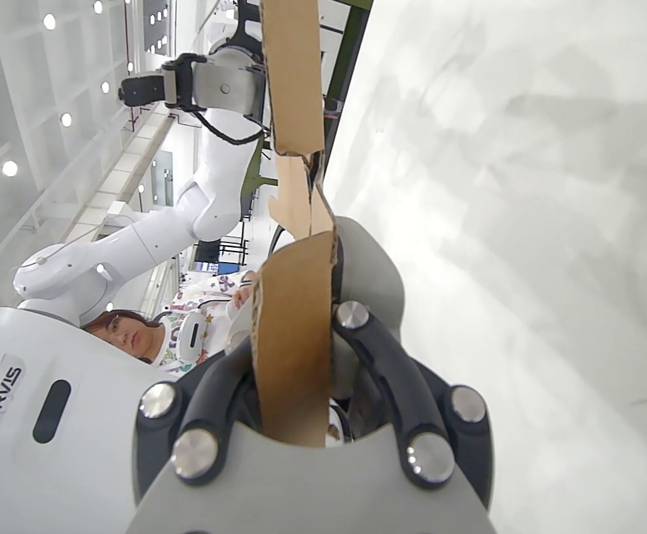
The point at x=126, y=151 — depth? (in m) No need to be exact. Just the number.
5.85

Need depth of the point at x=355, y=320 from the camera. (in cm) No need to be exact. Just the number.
9

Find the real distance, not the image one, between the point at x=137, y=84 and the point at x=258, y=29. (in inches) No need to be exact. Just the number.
6

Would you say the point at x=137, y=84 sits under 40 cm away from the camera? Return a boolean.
true

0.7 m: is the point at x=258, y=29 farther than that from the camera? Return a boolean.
false

